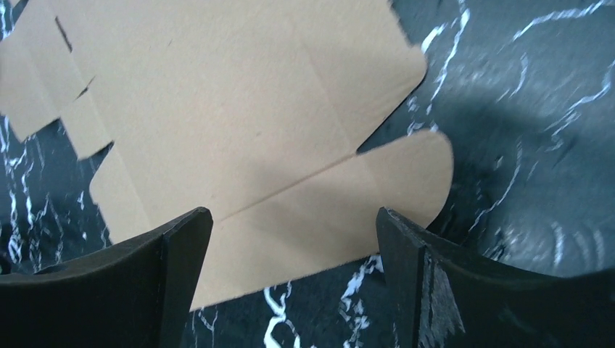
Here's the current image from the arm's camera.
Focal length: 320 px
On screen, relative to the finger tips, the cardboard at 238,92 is higher.
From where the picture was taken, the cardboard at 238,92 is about 18.2 centimetres away.
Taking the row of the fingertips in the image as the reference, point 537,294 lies below it.
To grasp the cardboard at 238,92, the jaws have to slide left.
